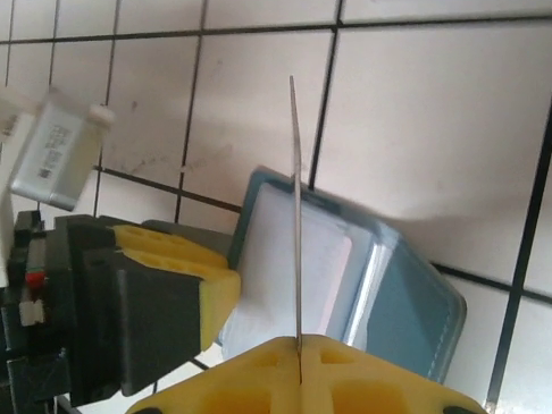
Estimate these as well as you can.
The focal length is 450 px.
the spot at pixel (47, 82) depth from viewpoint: 16.0 in
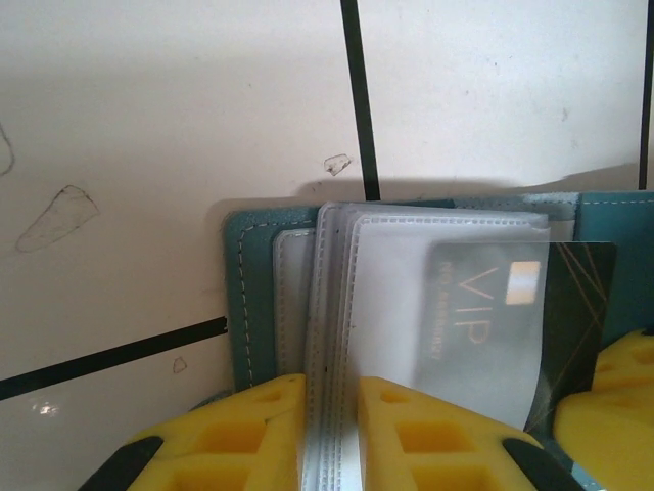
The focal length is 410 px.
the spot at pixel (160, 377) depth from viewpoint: 3.4 in
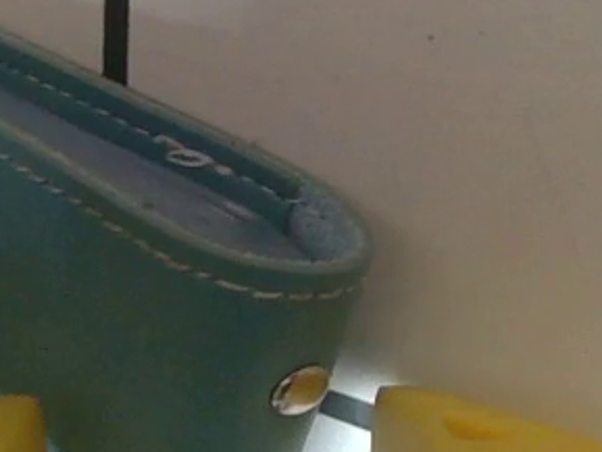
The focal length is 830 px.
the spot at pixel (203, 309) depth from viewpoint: 3.3 in
